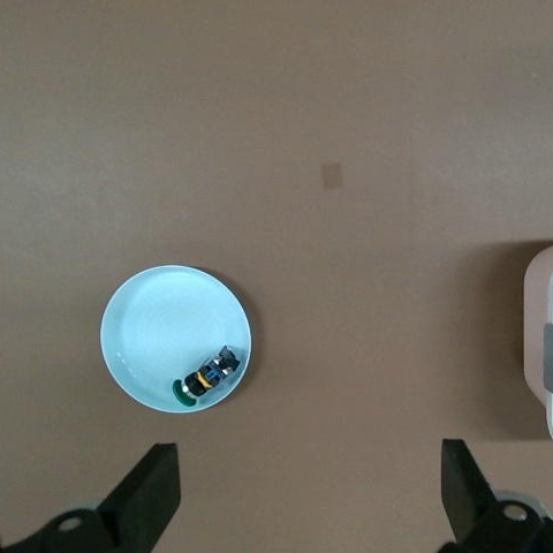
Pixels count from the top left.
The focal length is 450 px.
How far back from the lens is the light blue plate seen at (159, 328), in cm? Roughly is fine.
Its depth is about 56 cm.
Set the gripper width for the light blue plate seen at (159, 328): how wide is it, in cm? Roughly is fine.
19 cm
